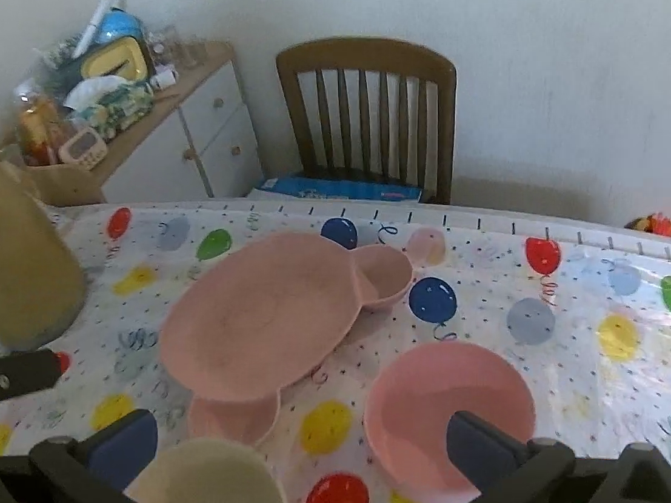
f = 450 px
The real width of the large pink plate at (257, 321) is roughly 0.197 meters.
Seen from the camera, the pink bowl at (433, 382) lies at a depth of 0.308 meters.
